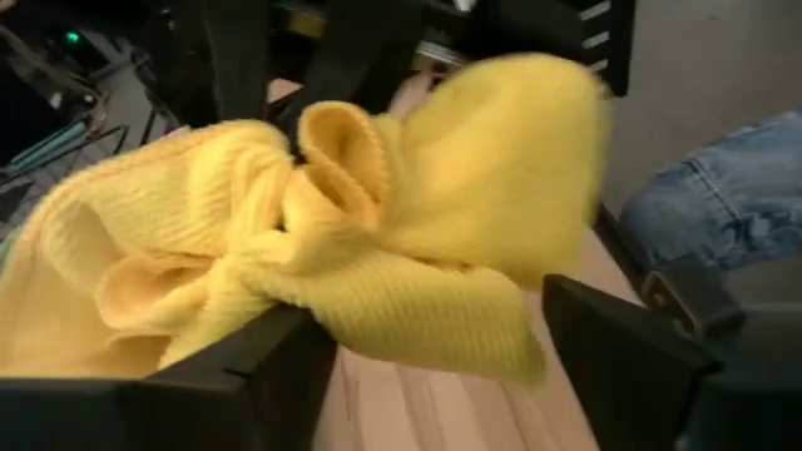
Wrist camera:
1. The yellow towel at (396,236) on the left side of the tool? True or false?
true
